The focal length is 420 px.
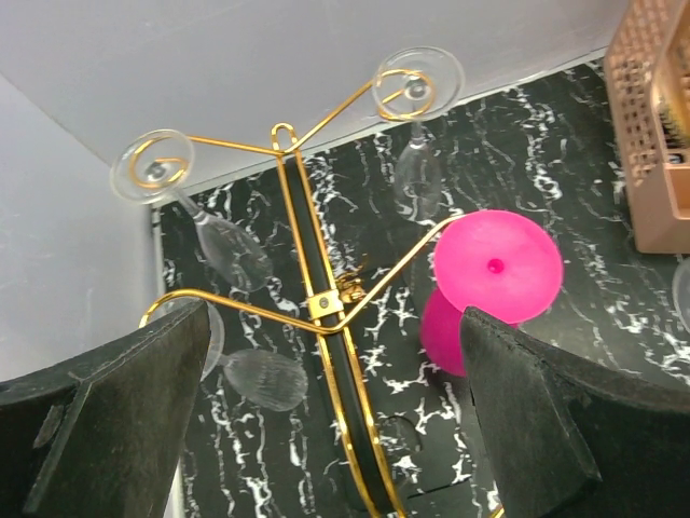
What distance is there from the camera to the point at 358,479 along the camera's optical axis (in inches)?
9.14

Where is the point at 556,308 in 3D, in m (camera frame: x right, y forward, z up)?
(0.265, 0.506, -0.056)

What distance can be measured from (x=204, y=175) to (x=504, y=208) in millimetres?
466

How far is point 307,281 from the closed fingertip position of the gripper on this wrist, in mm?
132

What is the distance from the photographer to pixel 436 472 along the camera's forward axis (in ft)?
1.471

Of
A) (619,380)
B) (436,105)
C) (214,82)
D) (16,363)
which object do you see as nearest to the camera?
(619,380)

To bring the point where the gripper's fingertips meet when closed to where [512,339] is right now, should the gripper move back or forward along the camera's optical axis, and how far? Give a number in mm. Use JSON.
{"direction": "back", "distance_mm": 43}

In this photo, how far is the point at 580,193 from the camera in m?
0.554

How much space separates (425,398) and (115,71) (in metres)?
0.538

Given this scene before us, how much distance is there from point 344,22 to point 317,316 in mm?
426

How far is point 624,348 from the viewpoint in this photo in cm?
47.4

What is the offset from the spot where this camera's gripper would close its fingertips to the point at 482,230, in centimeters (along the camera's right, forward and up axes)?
(9.4, 11.7, 3.9)

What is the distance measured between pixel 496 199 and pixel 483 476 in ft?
1.134

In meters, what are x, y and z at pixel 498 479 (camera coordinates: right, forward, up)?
(0.043, 0.112, -0.058)

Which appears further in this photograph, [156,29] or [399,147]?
[399,147]

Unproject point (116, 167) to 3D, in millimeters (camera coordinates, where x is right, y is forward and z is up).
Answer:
(-175, 334, 75)

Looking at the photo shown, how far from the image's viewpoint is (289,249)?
611 mm

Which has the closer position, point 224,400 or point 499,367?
point 499,367

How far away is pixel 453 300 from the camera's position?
250mm

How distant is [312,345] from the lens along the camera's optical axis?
535 mm

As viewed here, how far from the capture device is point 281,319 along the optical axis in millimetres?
266

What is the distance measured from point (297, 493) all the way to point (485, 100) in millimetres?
602

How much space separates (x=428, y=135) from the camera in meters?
0.639

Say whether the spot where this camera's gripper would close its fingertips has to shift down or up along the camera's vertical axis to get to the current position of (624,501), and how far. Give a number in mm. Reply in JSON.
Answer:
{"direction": "down", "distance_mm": 19}

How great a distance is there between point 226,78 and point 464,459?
1.790ft

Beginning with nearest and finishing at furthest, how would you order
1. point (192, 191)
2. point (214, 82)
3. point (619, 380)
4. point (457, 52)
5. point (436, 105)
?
point (619, 380) < point (436, 105) < point (214, 82) < point (457, 52) < point (192, 191)

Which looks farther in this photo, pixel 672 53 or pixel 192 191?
pixel 192 191
